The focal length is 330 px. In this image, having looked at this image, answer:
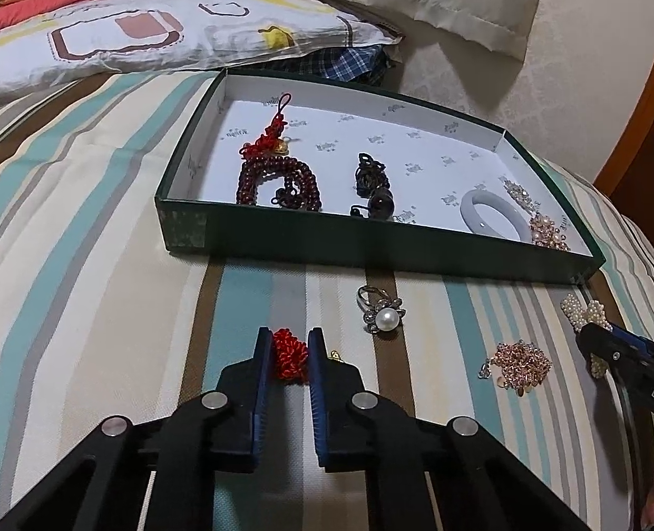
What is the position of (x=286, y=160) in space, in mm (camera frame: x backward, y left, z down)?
(-211, 26, -71)

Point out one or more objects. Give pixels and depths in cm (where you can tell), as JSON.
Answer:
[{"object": "red knot charm", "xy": [290, 361], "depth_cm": 12.5}, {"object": "patterned pillow", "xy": [107, 40], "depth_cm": 36.5}, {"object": "pearl ring", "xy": [383, 317]}]

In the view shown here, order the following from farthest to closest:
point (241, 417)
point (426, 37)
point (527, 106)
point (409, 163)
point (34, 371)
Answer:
1. point (426, 37)
2. point (527, 106)
3. point (409, 163)
4. point (34, 371)
5. point (241, 417)

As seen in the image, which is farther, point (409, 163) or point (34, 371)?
point (409, 163)

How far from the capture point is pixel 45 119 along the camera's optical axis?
21.5 centimetres

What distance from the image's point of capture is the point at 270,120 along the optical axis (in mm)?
266

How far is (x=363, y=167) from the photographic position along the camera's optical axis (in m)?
0.228

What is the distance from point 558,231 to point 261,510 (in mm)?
293

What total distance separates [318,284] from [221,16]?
70.8 cm

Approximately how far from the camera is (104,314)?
0.121m

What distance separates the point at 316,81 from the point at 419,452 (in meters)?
0.316

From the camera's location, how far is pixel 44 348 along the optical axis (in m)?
0.100

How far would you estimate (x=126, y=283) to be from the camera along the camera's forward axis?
0.134 meters

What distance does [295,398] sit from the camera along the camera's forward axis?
0.123m

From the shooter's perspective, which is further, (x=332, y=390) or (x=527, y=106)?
(x=527, y=106)

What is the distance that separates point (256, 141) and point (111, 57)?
0.396 metres

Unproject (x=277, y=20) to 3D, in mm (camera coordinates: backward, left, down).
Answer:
(-598, 98, -577)

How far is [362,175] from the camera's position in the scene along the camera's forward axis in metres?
0.222
